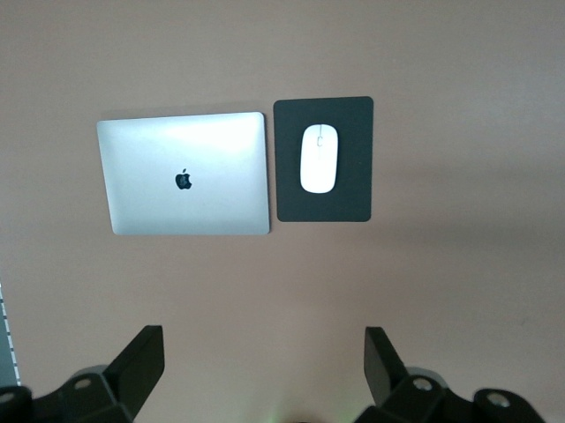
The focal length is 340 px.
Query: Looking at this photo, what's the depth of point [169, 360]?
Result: The camera is 70.8 cm from point [169, 360].
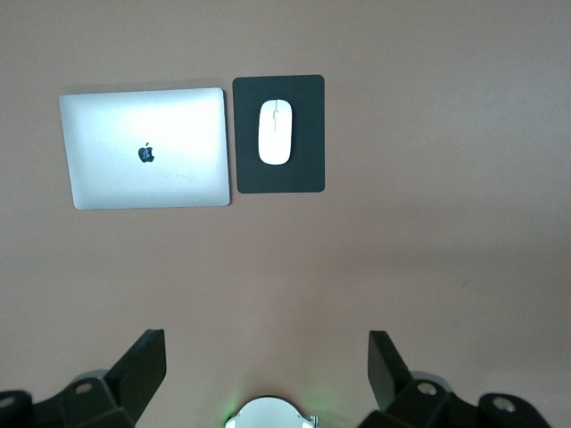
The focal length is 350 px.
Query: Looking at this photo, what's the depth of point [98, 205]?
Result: The camera is 66.3 cm from point [98, 205].
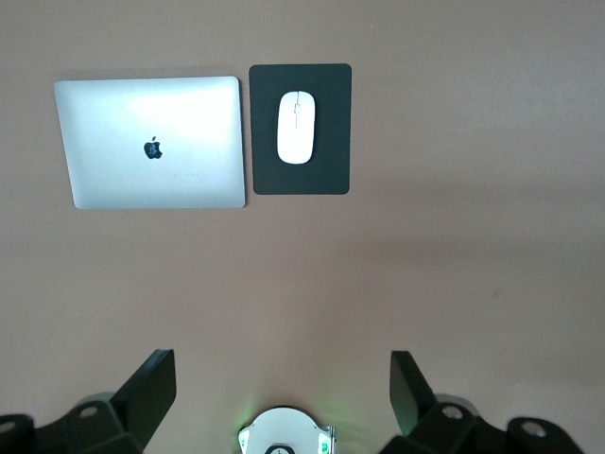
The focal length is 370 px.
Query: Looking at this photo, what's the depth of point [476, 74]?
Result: The camera is 57.5 cm from point [476, 74].
